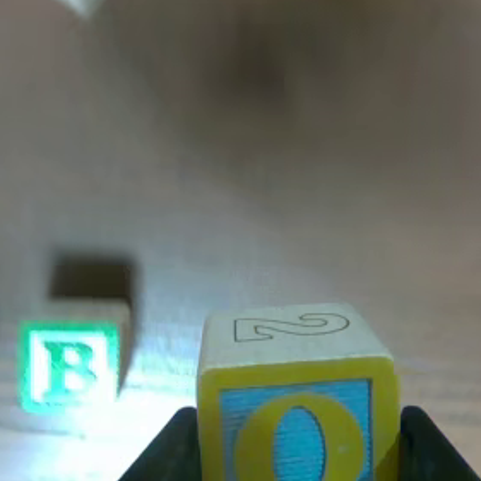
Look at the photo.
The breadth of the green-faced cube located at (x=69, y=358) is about 3.0 cm.
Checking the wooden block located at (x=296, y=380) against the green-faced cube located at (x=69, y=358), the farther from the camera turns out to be the green-faced cube.
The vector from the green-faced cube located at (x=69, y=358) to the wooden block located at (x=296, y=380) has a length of 12.0 cm.
